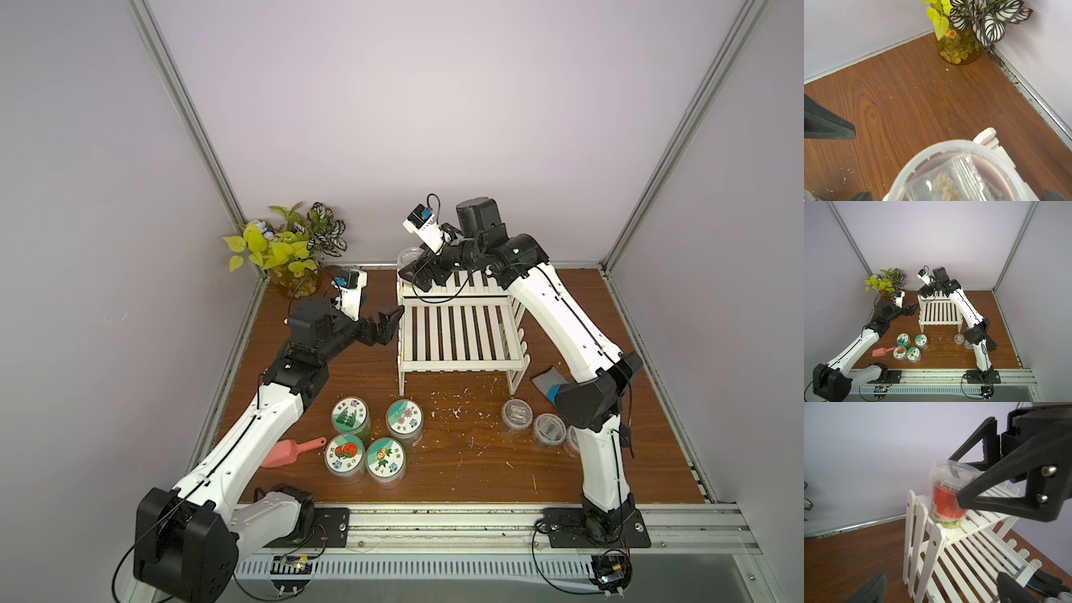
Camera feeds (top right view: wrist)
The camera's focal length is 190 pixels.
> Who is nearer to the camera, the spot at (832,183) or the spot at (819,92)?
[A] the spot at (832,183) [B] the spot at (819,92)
A
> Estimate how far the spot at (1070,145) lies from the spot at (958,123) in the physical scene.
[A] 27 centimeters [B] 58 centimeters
A
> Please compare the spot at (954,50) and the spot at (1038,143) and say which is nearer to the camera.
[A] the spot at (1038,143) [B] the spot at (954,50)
A
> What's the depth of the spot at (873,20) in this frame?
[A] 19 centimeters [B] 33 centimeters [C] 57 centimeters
C
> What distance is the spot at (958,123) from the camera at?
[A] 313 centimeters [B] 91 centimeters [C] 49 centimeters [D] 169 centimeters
C
